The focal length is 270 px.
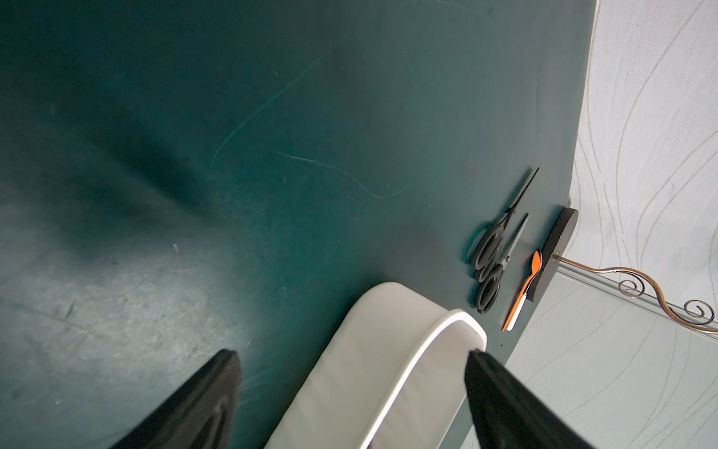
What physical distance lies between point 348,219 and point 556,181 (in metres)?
0.490

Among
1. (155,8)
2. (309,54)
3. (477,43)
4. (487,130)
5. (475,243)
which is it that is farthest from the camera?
(475,243)

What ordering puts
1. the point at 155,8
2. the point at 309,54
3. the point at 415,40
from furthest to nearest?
the point at 415,40, the point at 309,54, the point at 155,8

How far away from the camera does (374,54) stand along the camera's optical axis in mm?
147

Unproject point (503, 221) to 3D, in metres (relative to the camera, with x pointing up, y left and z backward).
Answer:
(0.005, -0.190, -0.359)

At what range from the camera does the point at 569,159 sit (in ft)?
1.652

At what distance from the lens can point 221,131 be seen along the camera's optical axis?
11.0 cm

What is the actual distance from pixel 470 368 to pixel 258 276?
10.8 centimetres

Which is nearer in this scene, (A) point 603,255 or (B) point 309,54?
(B) point 309,54

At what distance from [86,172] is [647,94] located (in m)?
0.632

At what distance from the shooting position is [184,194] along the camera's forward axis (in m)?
0.109

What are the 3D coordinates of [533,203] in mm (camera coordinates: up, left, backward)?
(33, -284, -441)

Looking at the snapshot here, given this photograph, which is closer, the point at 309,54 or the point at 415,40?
the point at 309,54

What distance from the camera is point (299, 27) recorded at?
11.6 centimetres

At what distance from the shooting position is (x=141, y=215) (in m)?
0.102

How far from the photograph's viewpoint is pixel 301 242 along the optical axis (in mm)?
157

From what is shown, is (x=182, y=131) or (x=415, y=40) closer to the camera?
(x=182, y=131)

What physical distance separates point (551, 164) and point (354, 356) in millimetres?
440

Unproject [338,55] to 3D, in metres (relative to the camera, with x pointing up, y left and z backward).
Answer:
(0.080, 0.011, -0.133)

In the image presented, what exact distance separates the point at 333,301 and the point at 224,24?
0.157m

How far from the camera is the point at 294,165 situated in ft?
0.450

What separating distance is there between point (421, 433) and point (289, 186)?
26.3cm

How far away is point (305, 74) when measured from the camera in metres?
0.125
